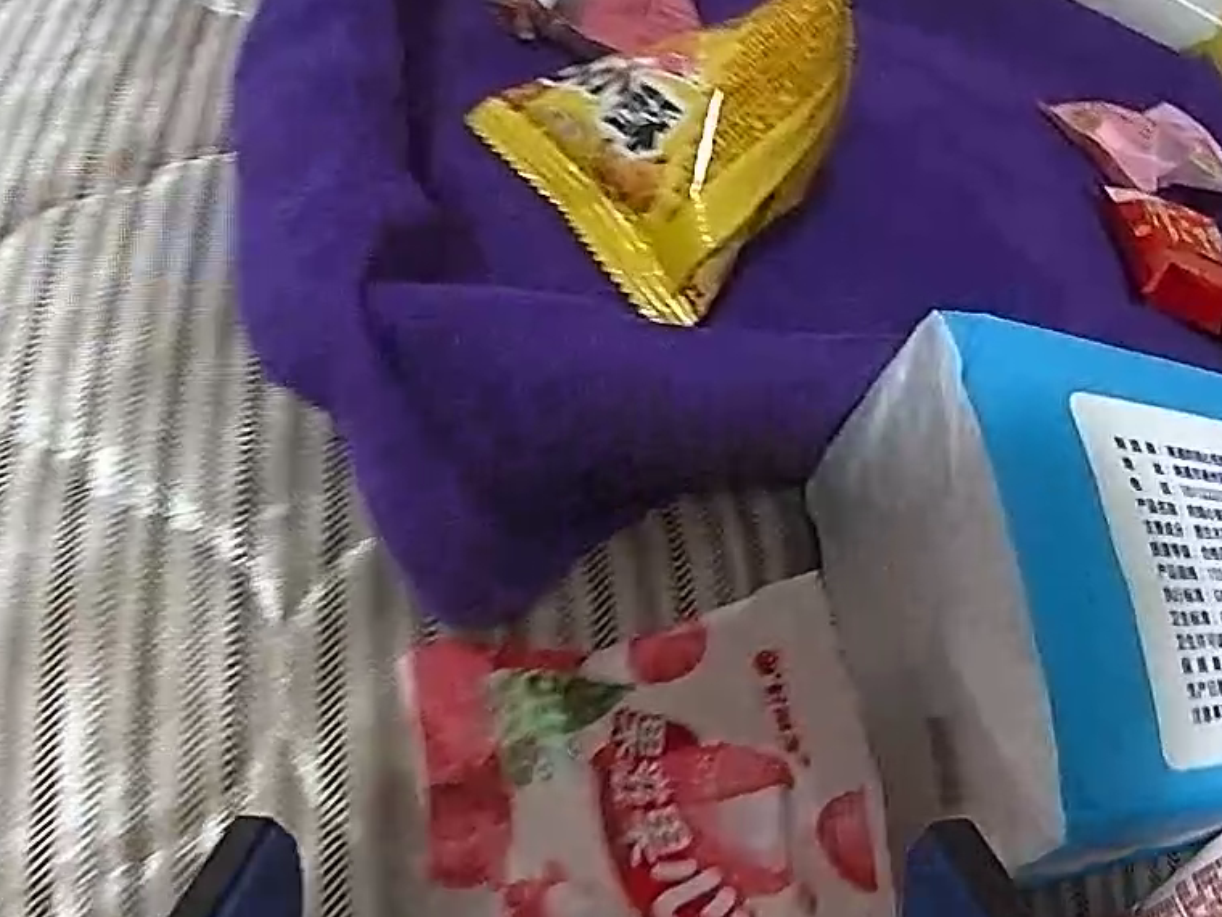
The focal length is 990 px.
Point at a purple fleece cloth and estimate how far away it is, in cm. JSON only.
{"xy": [500, 396], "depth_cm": 14.9}
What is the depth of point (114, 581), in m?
0.153
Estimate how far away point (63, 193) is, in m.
0.183
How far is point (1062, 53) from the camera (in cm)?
30.8
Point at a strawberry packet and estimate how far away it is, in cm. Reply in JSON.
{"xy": [652, 818], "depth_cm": 14.1}
